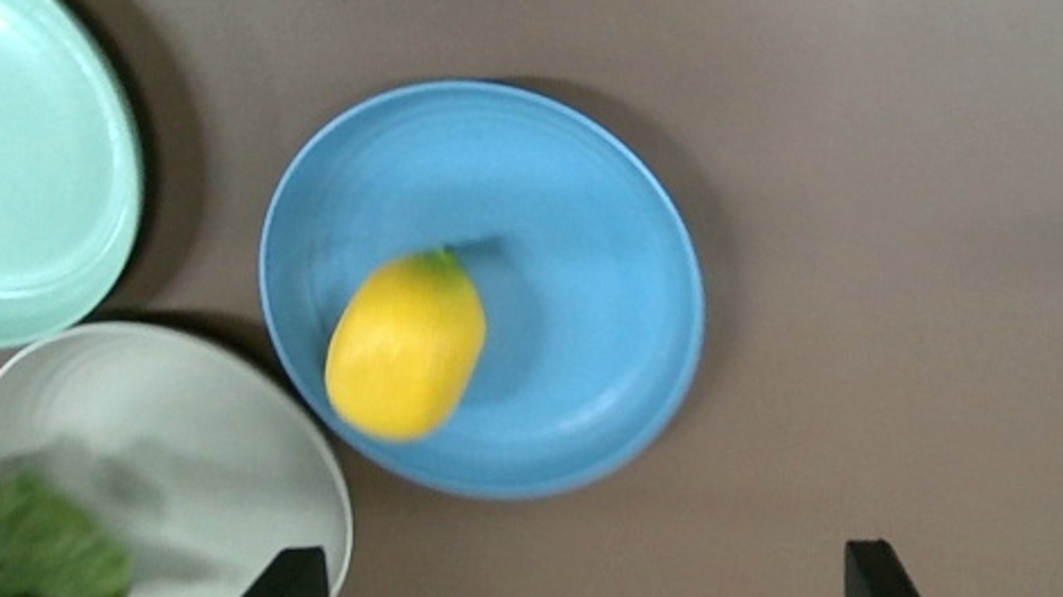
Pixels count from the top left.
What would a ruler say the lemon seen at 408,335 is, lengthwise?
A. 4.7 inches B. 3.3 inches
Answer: B
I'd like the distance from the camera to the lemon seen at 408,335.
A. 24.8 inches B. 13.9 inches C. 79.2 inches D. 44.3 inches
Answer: B
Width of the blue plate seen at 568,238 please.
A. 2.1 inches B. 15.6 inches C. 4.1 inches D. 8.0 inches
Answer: D
